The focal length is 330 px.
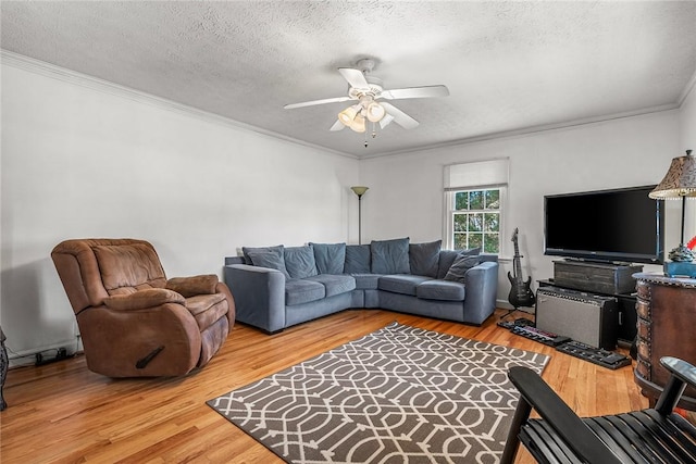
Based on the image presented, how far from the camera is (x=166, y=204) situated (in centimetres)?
352

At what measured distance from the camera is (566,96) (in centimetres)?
323

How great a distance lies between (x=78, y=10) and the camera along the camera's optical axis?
6.71 feet

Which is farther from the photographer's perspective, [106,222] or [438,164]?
[438,164]

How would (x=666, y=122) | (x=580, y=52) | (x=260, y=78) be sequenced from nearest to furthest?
(x=580, y=52)
(x=260, y=78)
(x=666, y=122)

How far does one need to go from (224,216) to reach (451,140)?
335 centimetres

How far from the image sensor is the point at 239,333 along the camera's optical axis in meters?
3.55

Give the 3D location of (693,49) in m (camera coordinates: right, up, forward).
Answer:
(2.48, 1.31, 2.38)

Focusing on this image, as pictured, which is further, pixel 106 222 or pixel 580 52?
pixel 106 222

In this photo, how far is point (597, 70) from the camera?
2.70m

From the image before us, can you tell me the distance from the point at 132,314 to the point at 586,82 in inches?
162

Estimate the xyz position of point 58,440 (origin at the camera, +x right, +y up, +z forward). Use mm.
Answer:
(-1520, -1095, 1739)

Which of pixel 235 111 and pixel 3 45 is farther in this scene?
pixel 235 111

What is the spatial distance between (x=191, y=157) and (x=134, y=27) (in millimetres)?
1657

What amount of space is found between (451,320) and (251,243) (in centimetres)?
268

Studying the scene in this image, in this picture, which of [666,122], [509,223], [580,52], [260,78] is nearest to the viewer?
[580,52]

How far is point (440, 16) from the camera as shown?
6.64 ft

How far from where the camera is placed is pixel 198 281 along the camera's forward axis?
303cm

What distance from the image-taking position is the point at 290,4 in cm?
195

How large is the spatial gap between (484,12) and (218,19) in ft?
5.38

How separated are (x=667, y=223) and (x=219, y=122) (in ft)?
16.4

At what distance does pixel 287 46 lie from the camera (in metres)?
2.38

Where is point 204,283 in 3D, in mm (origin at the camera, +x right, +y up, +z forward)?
(-1301, -465, 3018)
